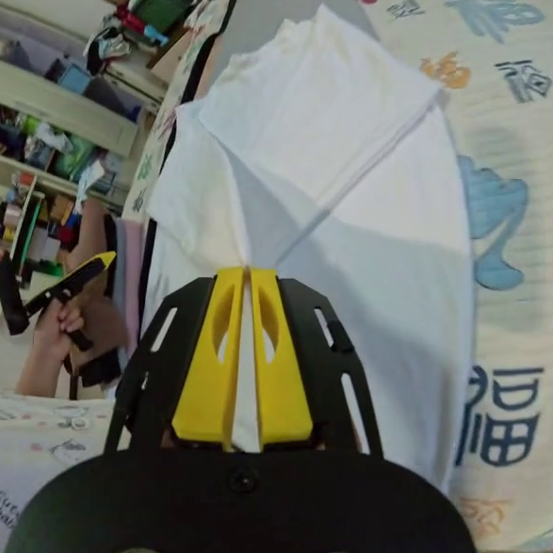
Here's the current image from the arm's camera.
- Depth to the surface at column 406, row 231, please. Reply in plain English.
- 23.2 centimeters.
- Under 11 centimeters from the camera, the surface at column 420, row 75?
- No
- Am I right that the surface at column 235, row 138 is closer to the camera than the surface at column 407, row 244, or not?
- No
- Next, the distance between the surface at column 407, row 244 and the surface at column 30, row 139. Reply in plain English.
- I get 287.9 centimeters.
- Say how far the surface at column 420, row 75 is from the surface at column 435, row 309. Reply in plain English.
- Roughly 27.5 centimeters in a straight line.
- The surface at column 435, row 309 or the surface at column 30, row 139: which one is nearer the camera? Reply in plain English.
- The surface at column 435, row 309, by the look of it.
